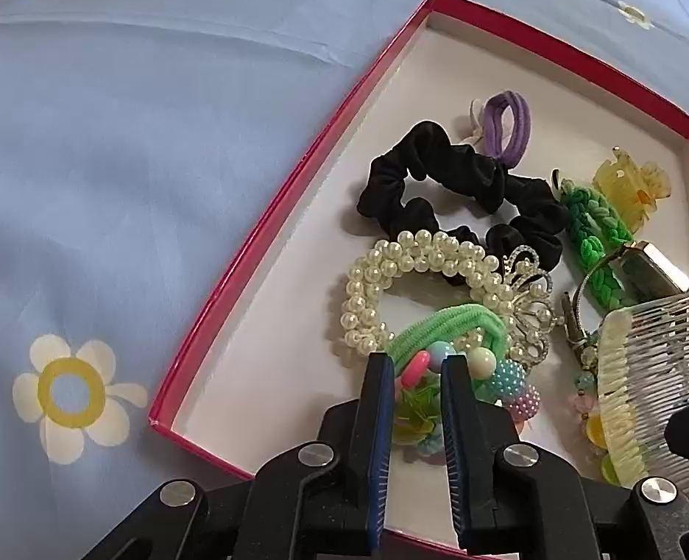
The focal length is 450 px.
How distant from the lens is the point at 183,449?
13.1cm

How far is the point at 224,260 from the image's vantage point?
0.167m

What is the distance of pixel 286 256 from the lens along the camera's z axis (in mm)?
170

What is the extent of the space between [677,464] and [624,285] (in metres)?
0.084

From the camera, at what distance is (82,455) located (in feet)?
0.403

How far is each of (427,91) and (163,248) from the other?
6.27 inches

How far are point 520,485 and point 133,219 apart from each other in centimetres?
16.3

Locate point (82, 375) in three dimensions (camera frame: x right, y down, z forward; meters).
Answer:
(-0.091, 0.033, 0.136)

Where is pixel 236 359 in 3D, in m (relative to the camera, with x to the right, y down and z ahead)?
(-0.037, 0.027, 0.150)

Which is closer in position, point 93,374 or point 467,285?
point 93,374

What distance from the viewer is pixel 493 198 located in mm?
186

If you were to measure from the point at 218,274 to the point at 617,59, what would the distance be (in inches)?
13.22

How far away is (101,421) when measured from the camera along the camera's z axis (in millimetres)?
130

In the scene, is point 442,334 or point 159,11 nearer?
point 442,334

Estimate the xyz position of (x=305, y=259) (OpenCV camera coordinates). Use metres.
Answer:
(-0.015, -0.008, 0.171)

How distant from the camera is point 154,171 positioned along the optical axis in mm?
182

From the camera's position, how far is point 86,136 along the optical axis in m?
0.186

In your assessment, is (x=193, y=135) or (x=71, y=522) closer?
(x=71, y=522)

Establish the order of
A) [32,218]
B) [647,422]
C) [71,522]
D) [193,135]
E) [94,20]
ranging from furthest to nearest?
[94,20]
[193,135]
[32,218]
[647,422]
[71,522]

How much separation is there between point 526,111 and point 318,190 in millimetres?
109

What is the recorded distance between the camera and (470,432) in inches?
3.36

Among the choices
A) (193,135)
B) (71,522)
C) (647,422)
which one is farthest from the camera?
(193,135)

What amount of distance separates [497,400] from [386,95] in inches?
6.43
